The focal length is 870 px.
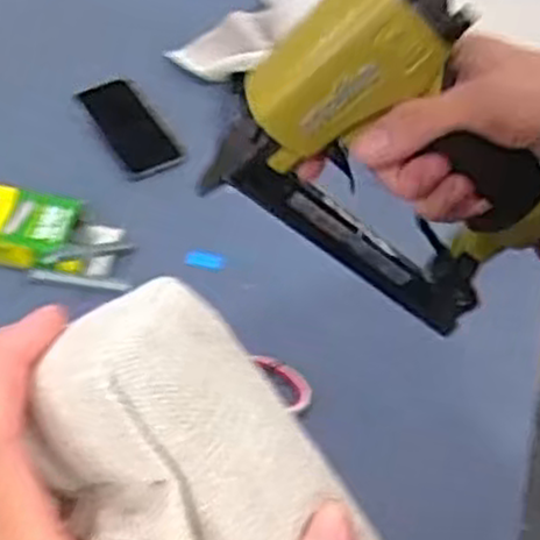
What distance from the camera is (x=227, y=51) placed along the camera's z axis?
110.4cm

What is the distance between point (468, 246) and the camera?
45.9cm

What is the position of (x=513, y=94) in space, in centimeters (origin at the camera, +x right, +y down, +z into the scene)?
(10.4, -7.5, 37.8)

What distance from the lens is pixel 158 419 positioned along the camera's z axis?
211 mm

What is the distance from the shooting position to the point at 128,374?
20.8 cm

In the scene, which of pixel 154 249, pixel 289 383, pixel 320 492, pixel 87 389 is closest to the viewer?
pixel 87 389

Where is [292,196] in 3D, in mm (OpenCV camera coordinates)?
(11, -36, 424)

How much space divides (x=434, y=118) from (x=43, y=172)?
663 millimetres

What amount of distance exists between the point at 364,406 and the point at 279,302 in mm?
140

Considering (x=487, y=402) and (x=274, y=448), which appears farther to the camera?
(x=487, y=402)

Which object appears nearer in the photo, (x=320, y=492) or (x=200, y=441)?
(x=200, y=441)

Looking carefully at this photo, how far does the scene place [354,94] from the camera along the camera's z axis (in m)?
0.370

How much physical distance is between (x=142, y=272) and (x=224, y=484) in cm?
70.5

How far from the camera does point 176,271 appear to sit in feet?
3.004

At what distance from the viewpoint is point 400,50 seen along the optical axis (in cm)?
35.7

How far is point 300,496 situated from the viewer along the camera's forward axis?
0.232 metres

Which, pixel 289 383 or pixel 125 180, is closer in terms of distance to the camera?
pixel 289 383

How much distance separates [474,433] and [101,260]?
41.0 centimetres

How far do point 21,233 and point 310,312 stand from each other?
0.304 metres

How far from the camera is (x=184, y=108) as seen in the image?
3.460 feet

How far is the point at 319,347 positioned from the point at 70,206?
30.0 cm

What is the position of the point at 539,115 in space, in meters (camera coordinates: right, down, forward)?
(0.116, -0.066, 0.383)

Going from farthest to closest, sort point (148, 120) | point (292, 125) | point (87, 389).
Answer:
point (148, 120) > point (292, 125) > point (87, 389)
